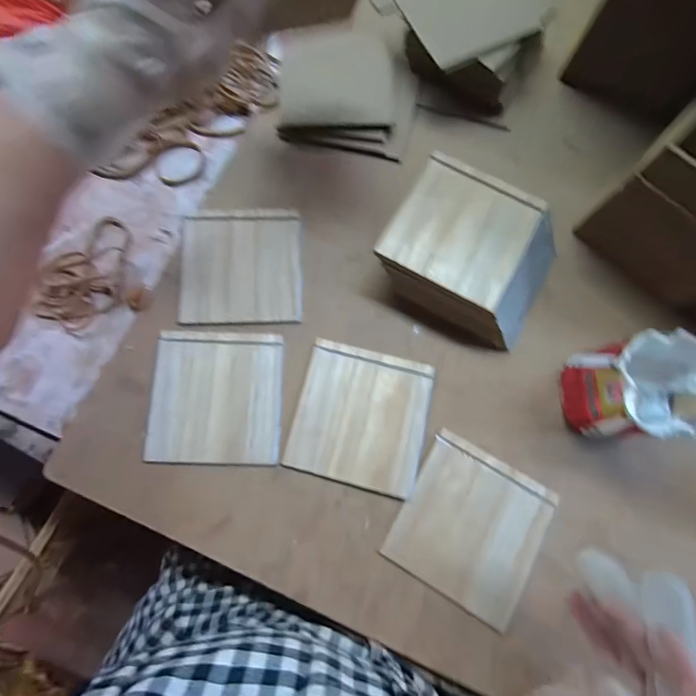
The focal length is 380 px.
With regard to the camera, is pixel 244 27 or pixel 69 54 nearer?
pixel 69 54

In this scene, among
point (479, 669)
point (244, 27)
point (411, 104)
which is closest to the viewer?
point (244, 27)

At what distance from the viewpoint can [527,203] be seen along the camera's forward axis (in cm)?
31.2

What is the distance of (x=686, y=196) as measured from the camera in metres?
0.262

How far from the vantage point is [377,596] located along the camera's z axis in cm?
28.9

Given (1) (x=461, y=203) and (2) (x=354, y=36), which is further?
(2) (x=354, y=36)

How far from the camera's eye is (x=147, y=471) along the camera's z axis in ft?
1.005

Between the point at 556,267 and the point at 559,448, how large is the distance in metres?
0.164

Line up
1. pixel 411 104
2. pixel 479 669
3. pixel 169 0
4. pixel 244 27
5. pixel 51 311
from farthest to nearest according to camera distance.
1. pixel 411 104
2. pixel 51 311
3. pixel 479 669
4. pixel 244 27
5. pixel 169 0

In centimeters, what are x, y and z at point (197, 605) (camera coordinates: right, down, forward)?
(-12.9, 22.2, 32.8)

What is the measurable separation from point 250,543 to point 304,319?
18.7 cm

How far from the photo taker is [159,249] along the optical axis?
357mm

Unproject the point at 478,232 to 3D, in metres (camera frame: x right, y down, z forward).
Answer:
(0.105, -0.093, 0.307)

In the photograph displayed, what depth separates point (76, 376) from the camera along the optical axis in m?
0.328

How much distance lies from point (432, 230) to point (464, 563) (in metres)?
0.260

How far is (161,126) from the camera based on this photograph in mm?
373

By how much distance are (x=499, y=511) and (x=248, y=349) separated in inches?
9.59

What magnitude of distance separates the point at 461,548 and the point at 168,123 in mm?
466

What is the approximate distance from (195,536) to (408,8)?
512mm

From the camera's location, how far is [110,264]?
0.347 m

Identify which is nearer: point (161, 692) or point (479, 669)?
point (161, 692)

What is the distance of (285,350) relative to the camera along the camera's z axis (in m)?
0.328

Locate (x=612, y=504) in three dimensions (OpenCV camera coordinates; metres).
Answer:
(0.214, 0.127, 0.308)
